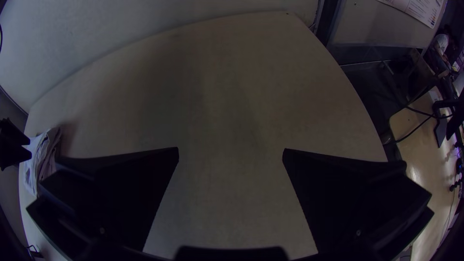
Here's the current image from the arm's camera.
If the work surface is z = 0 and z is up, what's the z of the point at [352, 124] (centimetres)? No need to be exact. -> 0 centimetres
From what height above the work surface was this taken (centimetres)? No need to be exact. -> 21 centimetres
